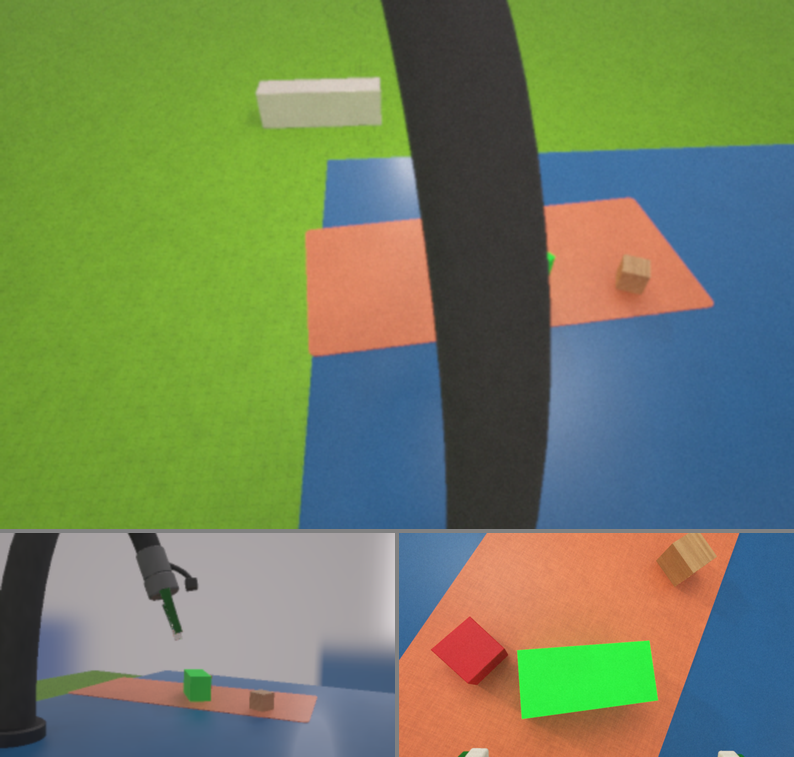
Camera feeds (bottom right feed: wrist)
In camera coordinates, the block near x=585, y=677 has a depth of 18.9 centimetres.
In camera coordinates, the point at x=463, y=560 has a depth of 23.8 centimetres.
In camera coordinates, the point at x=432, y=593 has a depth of 22.7 centimetres.
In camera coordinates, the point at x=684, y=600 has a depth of 28.5 centimetres.
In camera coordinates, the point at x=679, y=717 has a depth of 26.2 centimetres.
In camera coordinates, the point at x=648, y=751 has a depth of 24.7 centimetres.
